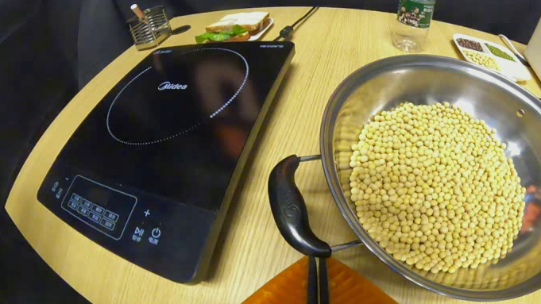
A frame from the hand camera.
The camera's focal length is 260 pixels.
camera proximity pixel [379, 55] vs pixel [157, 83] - Pixel [157, 83]
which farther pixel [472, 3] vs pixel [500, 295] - Pixel [472, 3]
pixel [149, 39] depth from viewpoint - 0.514 meters
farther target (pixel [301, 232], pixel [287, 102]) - Pixel [287, 102]
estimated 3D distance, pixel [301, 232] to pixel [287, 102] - 0.228 meters
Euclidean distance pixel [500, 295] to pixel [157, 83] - 0.434 meters
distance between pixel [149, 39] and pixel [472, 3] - 0.861 meters
